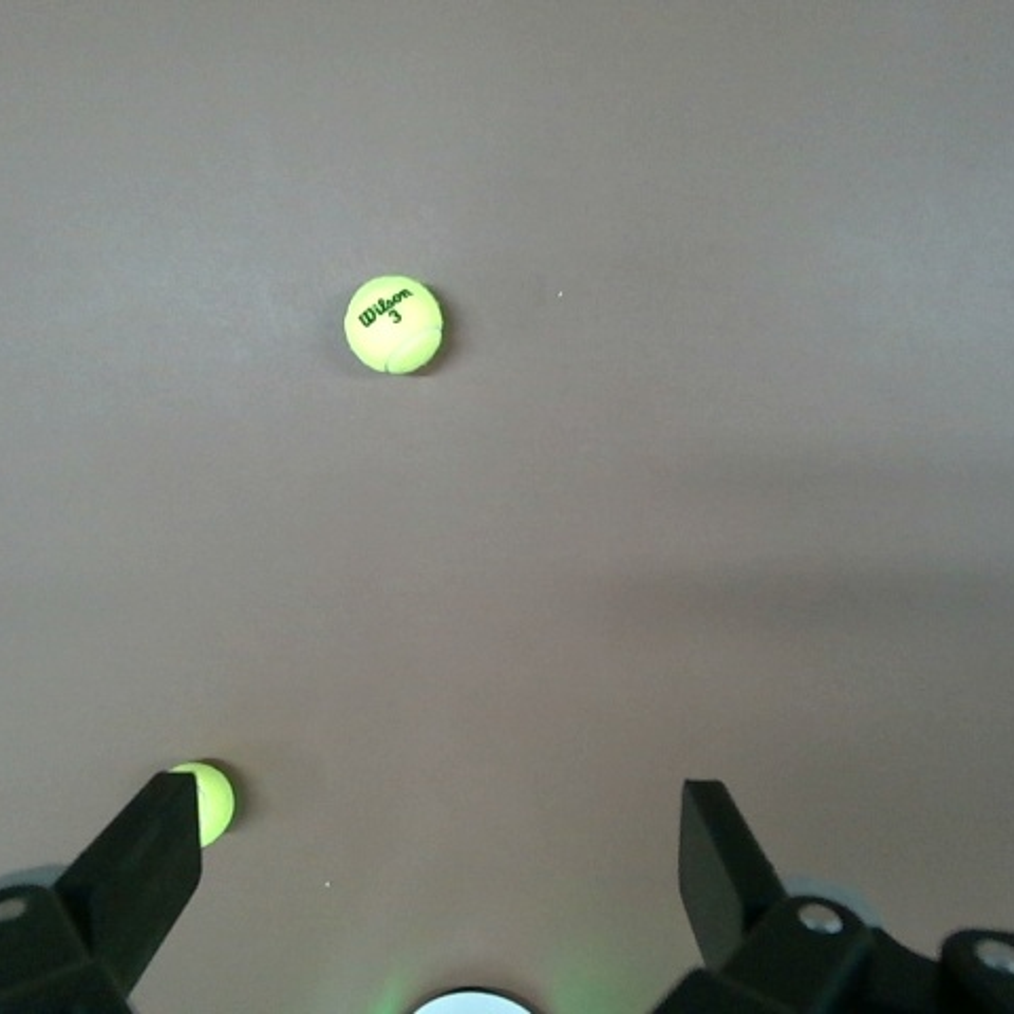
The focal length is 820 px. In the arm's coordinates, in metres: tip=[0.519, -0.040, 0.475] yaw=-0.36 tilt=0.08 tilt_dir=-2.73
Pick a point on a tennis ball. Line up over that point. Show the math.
Tennis ball: at (393, 317)
Going straight down, the gripper lands at: (513, 508)
Error right in the picture ≈ -0.078 m
Error up in the picture ≈ 0.142 m
Picture right, in the arm's axes = (cos(yaw), sin(yaw)) = (cos(-0.36), sin(-0.36)) = (0.936, -0.352)
Picture up, in the arm's axes = (-sin(yaw), cos(yaw)) = (0.352, 0.936)
Move = error right · picture right + error up · picture up = -0.078 · (0.936, -0.352) + 0.142 · (0.352, 0.936) = (-0.023, 0.160) m
Goal = tip + move = (0.519, -0.040) + (-0.023, 0.160) = (0.496, 0.120) m
Distance to move = √((-0.023)² + 0.160²) = 0.162 m
Already lined up (within 0.02 m)? 0.162 ≥ 0.02, so no
